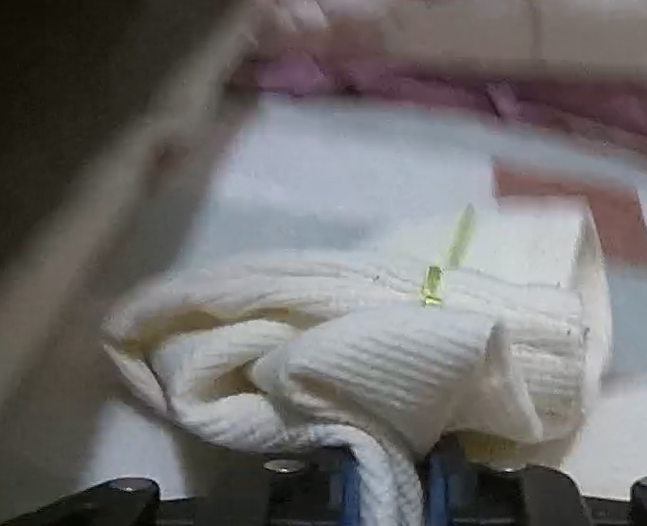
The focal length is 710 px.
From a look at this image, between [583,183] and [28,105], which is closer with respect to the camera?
[28,105]

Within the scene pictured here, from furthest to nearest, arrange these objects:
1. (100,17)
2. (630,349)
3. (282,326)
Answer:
(630,349)
(100,17)
(282,326)

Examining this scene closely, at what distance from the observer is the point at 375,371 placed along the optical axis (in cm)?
12.6

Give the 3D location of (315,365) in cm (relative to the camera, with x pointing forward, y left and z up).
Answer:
(12.9, 0.2, -1.9)

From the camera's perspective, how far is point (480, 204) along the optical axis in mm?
289

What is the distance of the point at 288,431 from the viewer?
5.27 inches

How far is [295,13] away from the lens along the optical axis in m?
0.357

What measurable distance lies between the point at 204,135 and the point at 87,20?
146mm

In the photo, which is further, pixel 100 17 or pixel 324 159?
pixel 324 159

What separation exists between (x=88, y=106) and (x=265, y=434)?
0.097 m

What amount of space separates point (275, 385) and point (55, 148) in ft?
0.263

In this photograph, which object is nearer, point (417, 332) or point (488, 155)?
point (417, 332)

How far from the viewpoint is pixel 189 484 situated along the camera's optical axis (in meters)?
0.169

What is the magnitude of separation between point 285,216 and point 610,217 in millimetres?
140

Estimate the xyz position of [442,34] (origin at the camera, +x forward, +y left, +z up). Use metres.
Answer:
(0.346, -0.059, 0.117)

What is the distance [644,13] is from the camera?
311 mm

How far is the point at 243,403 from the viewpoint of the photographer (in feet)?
0.466

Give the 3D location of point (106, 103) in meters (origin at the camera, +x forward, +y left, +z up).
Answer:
(0.183, 0.060, 0.043)

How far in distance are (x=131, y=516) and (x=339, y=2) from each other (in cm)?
31.3

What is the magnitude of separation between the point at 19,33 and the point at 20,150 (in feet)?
0.093

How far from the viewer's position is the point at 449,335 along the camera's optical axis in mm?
124

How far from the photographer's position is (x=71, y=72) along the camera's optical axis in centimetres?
16.6

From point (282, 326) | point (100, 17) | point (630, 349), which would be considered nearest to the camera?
point (282, 326)
